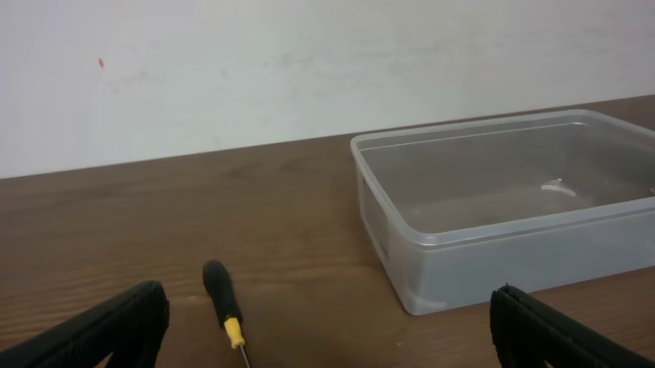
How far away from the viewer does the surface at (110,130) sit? 525 millimetres.
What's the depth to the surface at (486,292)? 289 millimetres.
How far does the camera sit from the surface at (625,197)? 361 millimetres.
